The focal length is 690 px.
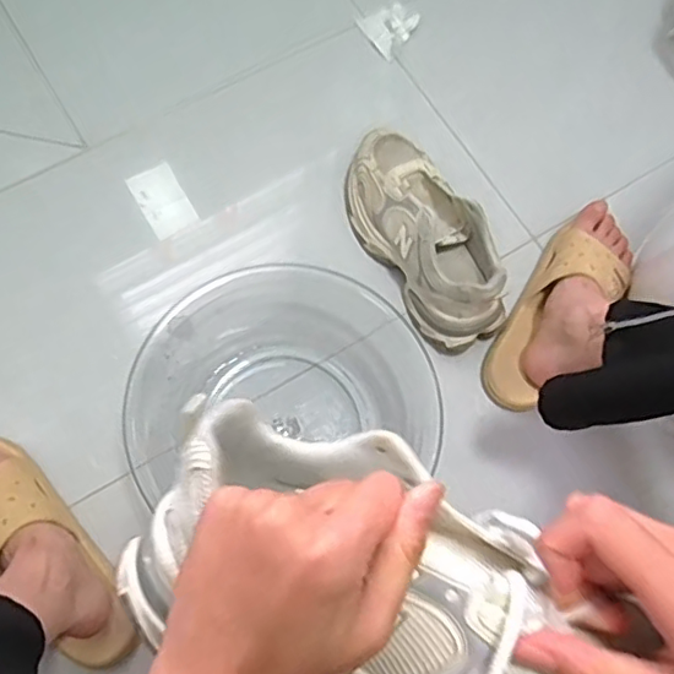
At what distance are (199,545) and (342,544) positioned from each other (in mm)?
70

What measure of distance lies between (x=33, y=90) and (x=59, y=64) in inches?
2.07

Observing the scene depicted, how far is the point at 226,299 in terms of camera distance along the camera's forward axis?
82.6 cm

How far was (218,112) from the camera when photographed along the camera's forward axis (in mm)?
974

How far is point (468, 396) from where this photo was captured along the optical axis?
82.5 centimetres

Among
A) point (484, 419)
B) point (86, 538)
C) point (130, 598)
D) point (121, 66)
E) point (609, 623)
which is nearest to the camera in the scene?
point (609, 623)

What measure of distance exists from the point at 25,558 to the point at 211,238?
0.475 metres

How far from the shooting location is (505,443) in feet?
2.648

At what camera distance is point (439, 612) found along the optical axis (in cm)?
29.2

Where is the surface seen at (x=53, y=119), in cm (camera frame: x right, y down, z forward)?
(-38.8, -29.7, 93.1)

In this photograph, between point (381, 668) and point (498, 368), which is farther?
point (498, 368)

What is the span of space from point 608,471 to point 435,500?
602mm

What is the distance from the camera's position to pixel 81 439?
82.2 centimetres

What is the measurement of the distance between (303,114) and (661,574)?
845mm

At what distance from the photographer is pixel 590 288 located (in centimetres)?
78.5

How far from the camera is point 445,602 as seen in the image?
29.1cm

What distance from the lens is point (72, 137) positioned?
3.023ft

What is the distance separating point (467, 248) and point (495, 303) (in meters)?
0.085

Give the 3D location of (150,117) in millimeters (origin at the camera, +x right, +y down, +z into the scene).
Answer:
(-259, -305, 950)

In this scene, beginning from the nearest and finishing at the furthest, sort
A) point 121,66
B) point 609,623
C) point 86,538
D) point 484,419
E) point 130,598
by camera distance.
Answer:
point 609,623
point 130,598
point 86,538
point 484,419
point 121,66

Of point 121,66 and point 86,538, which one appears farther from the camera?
point 121,66

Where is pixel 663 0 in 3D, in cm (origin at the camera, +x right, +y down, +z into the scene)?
(48.0, -49.5, 103.5)

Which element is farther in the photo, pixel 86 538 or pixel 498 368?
pixel 498 368
